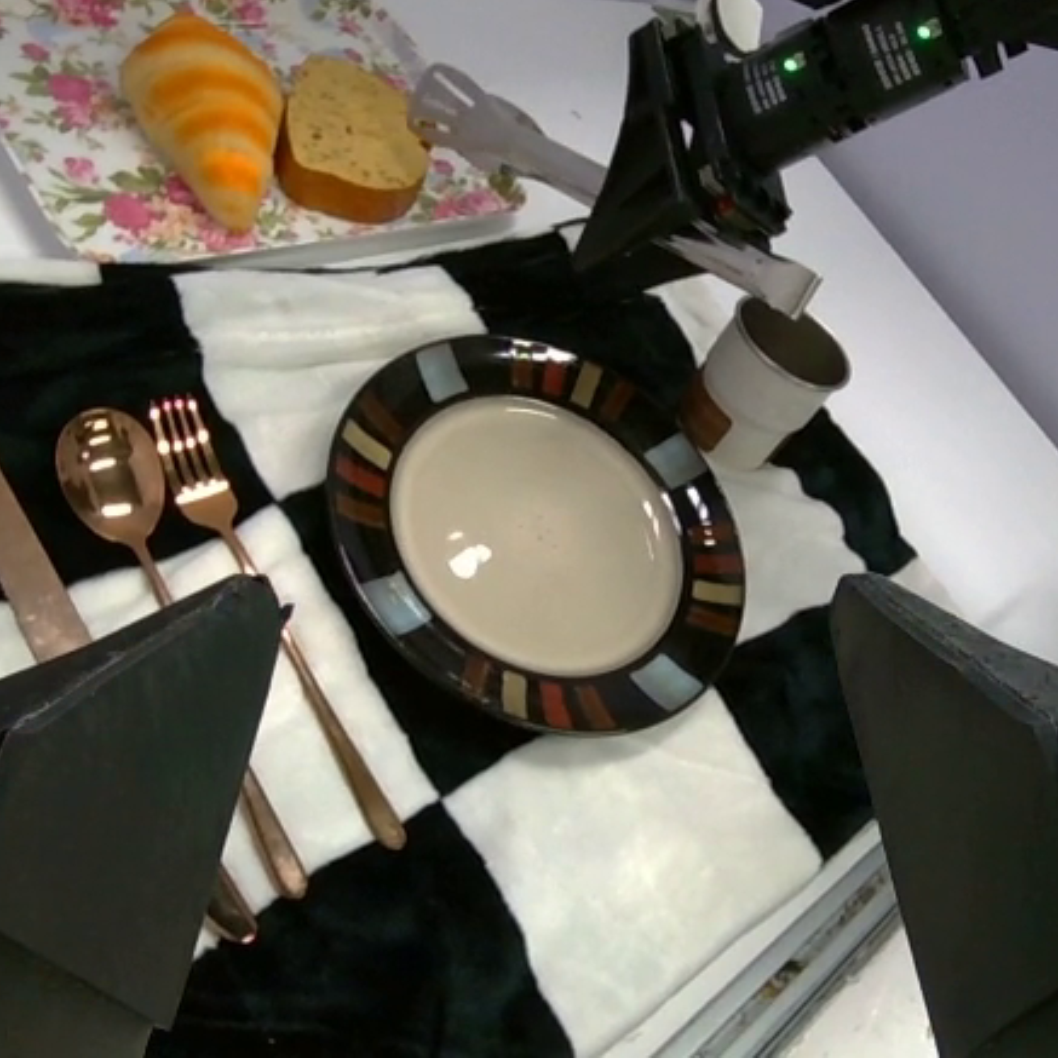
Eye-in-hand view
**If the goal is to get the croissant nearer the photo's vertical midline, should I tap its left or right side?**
left

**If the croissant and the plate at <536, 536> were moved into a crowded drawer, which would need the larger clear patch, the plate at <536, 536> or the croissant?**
the plate

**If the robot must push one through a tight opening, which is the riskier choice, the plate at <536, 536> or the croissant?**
the plate

